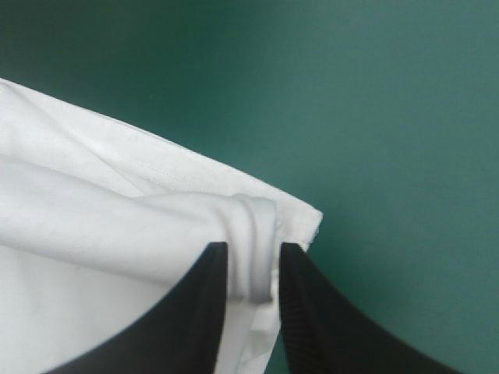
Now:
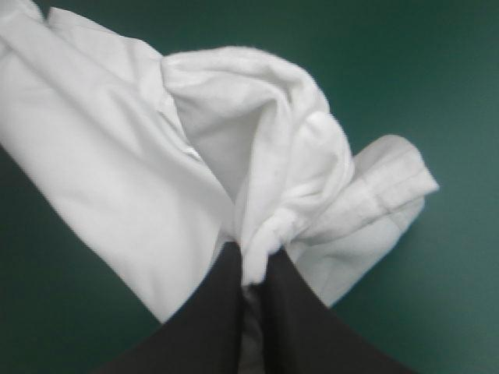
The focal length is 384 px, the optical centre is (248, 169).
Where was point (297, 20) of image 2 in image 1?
out of view
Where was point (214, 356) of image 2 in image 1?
on the gripper
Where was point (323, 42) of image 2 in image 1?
out of view
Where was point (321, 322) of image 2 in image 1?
on the gripper
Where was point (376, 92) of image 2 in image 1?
out of view
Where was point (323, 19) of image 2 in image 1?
out of view
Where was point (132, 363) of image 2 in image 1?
on the gripper
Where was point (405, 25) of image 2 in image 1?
out of view
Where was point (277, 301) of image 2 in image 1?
on the gripper
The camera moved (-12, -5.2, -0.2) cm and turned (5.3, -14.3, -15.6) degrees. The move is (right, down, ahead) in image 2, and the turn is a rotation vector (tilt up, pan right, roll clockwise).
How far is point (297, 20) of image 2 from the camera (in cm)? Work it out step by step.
Match in image 1: out of view, so can't triangulate
Depth by eye ~ 30.3 cm
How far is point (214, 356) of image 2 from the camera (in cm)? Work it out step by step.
Match in image 1: it moves with the camera, so can't triangulate
Depth by eye ~ 6.4 cm
